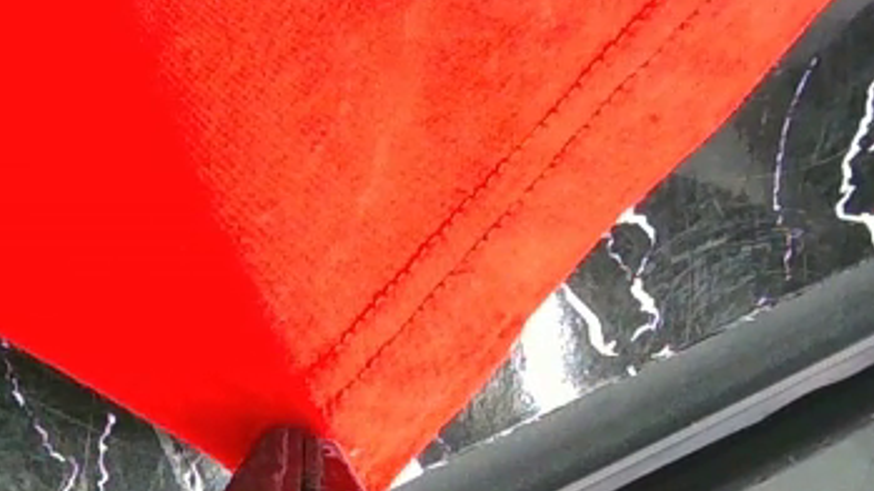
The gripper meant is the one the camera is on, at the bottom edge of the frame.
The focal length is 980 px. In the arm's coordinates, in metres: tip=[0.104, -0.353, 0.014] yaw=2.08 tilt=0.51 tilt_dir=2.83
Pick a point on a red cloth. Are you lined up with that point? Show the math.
Red cloth: at (236, 58)
Where the gripper would land: (288, 448)
Gap right in the picture ≈ -0.007 m
Gap up in the picture ≈ 0.061 m
Picture right, in the arm's axes = (cos(yaw), sin(yaw)) = (cos(2.08), sin(2.08)) = (-0.487, 0.873)
Picture up, in the arm's axes = (-sin(yaw), cos(yaw)) = (-0.873, -0.487)
Move = gap right × picture right + gap up × picture up = -0.007 × (-0.487, 0.873) + 0.061 × (-0.873, -0.487) = (-0.050, -0.036) m
New position = tip + move = (0.104, -0.353) + (-0.050, -0.036) = (0.054, -0.389) m
Length of the move = √((-0.050)² + (-0.036)²) = 0.062 m
Lined up (within 0.02 m)? 0.062 ≥ 0.02, so no
